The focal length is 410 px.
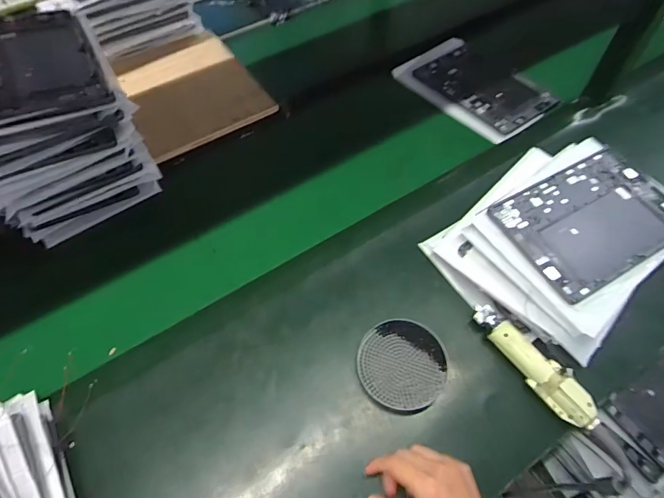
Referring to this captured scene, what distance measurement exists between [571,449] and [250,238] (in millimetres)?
644

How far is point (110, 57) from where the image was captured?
83.4cm

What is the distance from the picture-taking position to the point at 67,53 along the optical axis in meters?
0.556

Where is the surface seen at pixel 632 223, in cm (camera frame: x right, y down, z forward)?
(43.8, -3.7, 59.2)

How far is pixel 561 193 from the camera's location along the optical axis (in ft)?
1.914

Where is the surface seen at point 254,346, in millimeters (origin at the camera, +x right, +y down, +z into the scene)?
(-104, 130, 542)

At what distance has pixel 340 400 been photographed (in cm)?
51.4

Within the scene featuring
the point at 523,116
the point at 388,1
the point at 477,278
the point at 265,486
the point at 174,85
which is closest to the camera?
the point at 265,486

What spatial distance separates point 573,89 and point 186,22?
0.809 m

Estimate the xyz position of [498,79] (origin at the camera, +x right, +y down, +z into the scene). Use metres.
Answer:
(0.333, -0.339, 0.813)

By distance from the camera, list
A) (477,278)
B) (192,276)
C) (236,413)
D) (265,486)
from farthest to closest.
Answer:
(192,276), (477,278), (236,413), (265,486)

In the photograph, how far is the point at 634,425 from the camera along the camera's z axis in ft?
2.062

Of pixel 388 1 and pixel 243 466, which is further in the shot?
pixel 388 1

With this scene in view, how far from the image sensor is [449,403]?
50.0cm

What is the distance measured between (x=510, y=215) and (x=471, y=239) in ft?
0.220

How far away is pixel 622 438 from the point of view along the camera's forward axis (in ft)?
2.083

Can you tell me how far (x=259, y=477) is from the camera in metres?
0.466

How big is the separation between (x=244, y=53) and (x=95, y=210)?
1.779ft

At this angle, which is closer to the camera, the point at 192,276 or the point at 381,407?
the point at 381,407

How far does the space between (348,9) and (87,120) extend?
0.744 metres

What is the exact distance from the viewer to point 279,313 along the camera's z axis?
557 millimetres

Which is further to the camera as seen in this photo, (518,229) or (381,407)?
(518,229)

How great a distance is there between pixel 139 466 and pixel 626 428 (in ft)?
2.293
